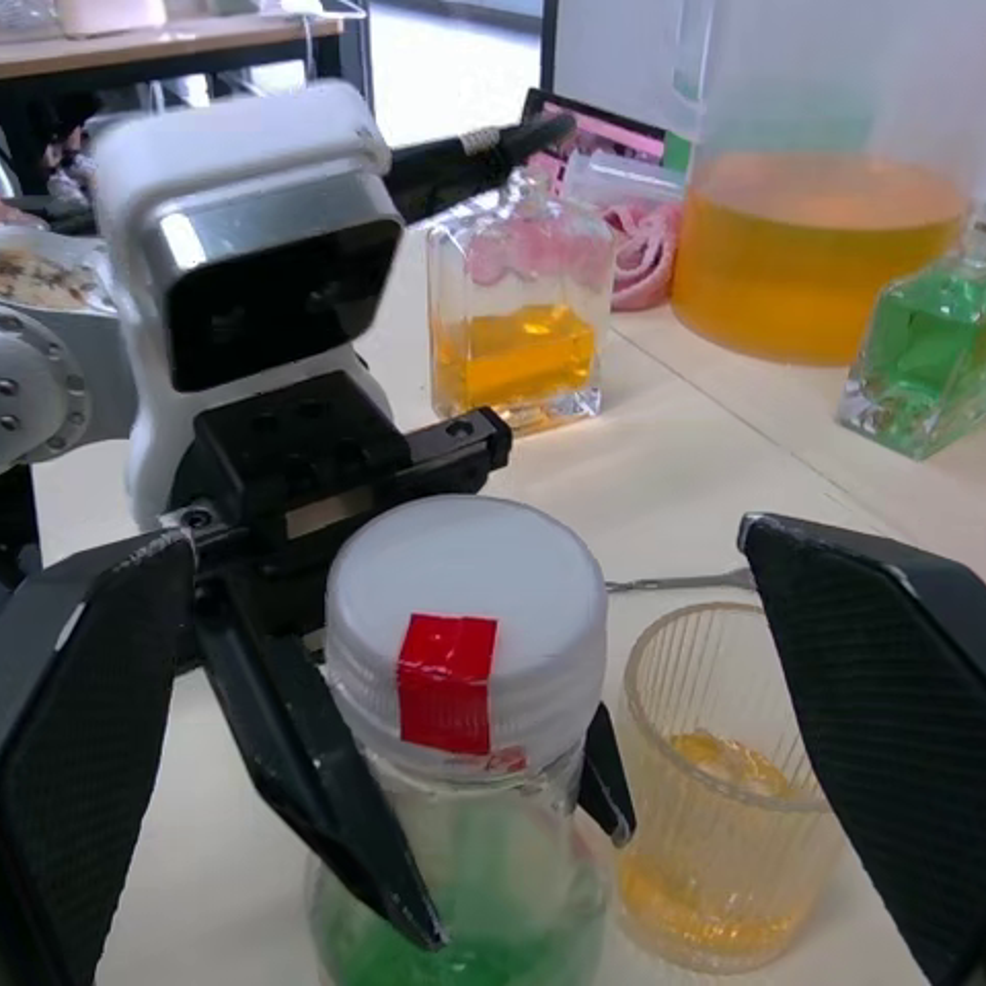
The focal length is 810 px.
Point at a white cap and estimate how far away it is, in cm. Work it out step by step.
Pixel: (485, 559)
Endpoints: (327, 636), (604, 636)
Size in pixels = 604 - 327 = 277 px
Real size ~ 3.5 cm
Distance from the camera = focal length * real size / size in pixels = 810 * 3.5 / 277 = 10.2 cm
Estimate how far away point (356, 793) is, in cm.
11.6
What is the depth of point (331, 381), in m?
0.171
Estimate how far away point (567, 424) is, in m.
0.487
